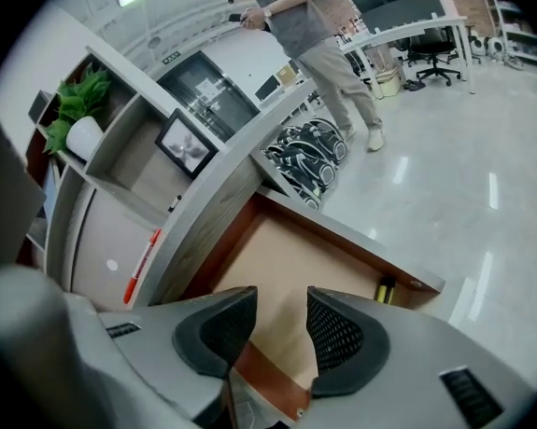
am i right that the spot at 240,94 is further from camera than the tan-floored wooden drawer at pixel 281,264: Yes
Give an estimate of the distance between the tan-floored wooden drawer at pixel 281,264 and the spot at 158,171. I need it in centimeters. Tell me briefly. Best guess: 49.1 centimetres.
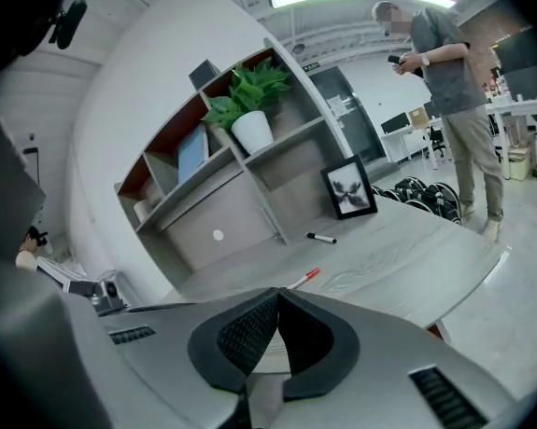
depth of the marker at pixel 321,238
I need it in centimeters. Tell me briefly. Approximately 33.2 centimetres.
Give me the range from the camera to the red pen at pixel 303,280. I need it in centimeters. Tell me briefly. 23.9 centimetres, roughly.
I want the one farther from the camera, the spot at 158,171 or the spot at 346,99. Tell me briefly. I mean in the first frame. Probably the spot at 346,99.
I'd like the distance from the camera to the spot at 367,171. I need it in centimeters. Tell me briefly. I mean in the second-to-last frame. Roughly 80.6 centimetres from the viewpoint.
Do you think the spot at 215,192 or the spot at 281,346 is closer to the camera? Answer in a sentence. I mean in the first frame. It's the spot at 215,192.
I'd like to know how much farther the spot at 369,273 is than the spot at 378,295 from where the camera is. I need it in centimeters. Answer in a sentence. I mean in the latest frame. That's about 3.9 centimetres.
